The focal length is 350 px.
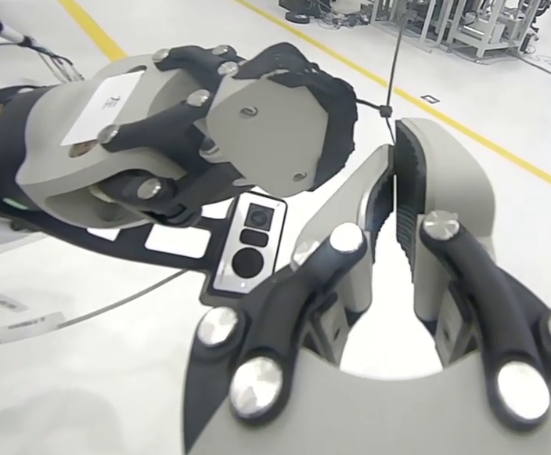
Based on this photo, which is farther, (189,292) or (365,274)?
(189,292)

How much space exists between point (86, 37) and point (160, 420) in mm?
2740

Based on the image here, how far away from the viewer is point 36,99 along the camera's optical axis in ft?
0.570

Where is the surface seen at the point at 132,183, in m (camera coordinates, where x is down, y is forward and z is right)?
(-0.018, 0.146, -0.047)

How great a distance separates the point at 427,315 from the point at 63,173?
0.131 m

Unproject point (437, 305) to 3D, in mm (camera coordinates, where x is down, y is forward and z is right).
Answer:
(20, 86, 40)

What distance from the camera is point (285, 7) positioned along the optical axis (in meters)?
3.500

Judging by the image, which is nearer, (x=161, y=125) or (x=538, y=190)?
(x=161, y=125)

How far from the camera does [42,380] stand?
391mm

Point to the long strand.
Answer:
[394,70]

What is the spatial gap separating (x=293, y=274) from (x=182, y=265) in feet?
0.561

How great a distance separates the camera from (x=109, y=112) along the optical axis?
15.7cm

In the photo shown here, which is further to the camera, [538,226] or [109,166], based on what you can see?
[538,226]

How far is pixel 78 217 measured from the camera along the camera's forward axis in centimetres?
17.1

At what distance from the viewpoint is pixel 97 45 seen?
2.441 meters

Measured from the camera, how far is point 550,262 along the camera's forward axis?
1.301 m

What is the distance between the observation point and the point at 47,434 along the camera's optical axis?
0.365 meters

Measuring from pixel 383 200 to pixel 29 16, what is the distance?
129.05 inches
